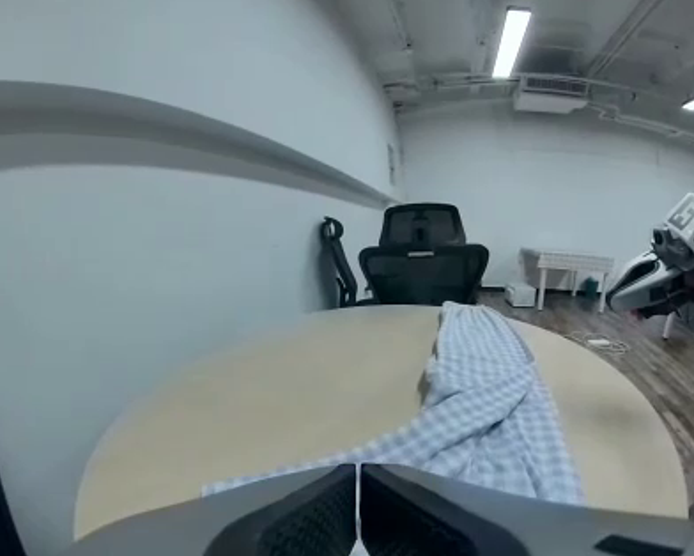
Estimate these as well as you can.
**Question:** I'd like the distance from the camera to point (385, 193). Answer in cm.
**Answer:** 331

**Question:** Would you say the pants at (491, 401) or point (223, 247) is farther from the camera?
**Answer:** point (223, 247)

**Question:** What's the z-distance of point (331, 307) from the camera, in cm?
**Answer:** 209

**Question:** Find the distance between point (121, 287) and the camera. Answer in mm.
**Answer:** 688

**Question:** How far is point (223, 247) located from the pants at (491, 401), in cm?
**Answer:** 112

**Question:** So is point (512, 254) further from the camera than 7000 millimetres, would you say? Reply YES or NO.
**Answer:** NO

